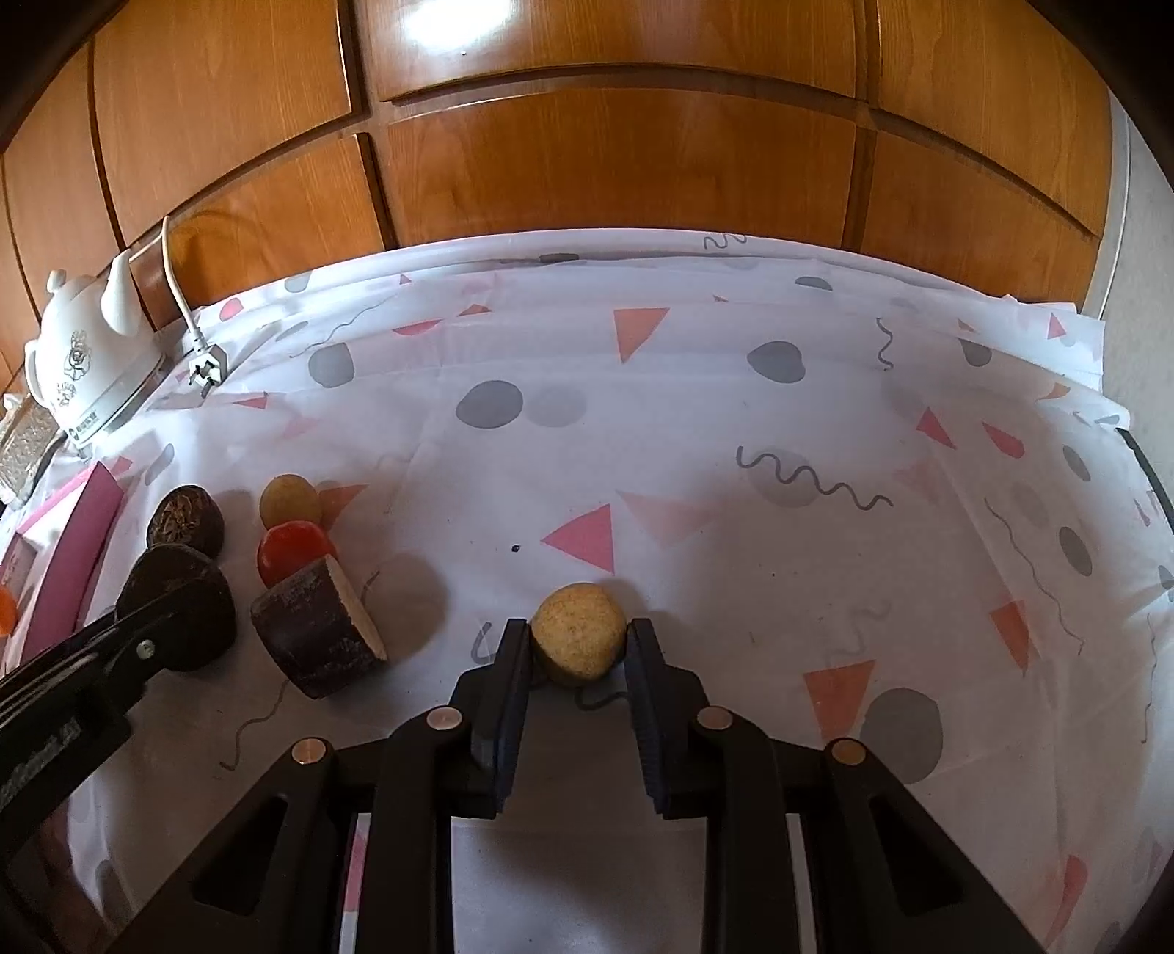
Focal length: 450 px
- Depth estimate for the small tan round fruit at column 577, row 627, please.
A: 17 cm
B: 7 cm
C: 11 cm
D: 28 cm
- C
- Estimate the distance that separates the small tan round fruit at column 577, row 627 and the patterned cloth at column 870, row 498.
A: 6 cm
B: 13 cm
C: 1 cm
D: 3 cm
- B
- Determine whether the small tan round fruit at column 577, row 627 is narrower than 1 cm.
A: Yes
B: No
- B
